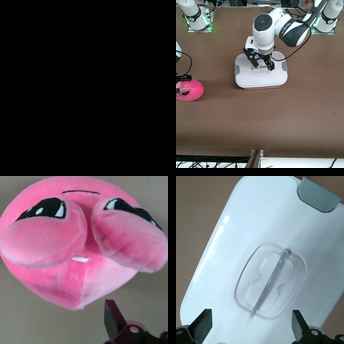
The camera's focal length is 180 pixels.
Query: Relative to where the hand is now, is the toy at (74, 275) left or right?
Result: right
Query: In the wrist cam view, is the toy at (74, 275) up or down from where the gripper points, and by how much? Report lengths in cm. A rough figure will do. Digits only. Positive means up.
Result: 3
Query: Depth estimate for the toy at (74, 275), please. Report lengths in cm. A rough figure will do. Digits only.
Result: 16
